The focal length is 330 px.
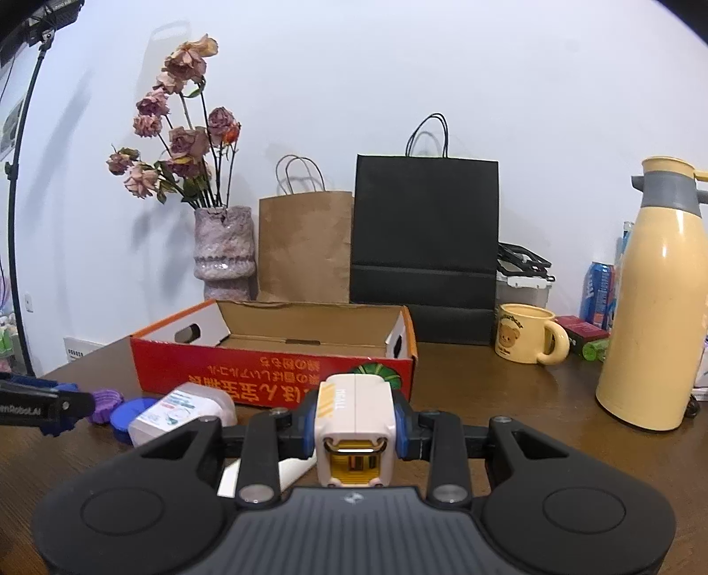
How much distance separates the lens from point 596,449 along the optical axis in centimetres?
24.2

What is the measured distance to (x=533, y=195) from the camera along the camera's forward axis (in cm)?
58.2

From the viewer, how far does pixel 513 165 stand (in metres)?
0.573

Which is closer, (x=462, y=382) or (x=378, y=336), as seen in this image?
(x=462, y=382)

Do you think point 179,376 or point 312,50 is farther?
point 312,50

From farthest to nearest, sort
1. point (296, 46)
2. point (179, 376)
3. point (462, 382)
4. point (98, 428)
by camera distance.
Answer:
1. point (296, 46)
2. point (462, 382)
3. point (179, 376)
4. point (98, 428)

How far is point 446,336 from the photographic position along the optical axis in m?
0.566

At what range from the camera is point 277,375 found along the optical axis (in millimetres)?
315

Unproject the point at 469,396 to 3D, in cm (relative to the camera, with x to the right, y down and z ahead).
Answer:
(13.8, 9.3, 37.3)

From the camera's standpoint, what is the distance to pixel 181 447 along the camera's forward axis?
0.246ft

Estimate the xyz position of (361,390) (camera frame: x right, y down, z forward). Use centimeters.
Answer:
(0.2, 2.6, 11.9)

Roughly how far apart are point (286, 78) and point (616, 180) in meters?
0.797

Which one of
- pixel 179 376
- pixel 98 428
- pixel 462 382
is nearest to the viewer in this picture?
pixel 98 428

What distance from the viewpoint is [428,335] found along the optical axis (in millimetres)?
572

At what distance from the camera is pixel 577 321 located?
576mm

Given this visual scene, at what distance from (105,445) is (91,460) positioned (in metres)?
0.027

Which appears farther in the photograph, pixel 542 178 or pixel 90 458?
pixel 542 178

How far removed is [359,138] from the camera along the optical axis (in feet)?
2.022

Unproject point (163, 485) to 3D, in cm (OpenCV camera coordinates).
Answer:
(-3.9, 3.3, 5.2)

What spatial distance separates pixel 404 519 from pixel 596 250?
2.538ft

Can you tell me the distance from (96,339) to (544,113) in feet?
4.876

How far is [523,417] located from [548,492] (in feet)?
1.027

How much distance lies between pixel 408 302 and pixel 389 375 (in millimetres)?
285
